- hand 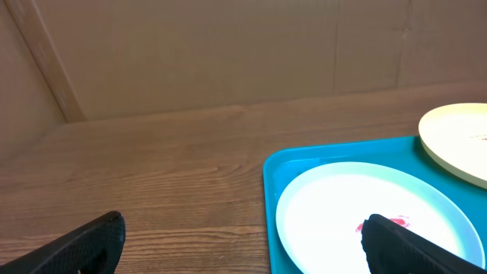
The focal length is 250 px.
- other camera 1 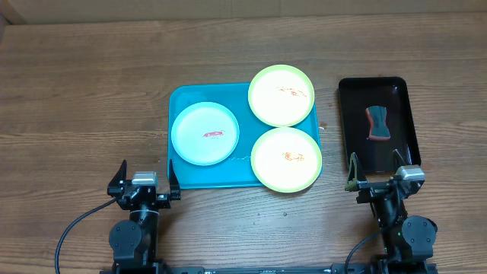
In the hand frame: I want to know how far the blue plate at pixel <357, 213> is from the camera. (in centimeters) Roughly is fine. 28 cm.
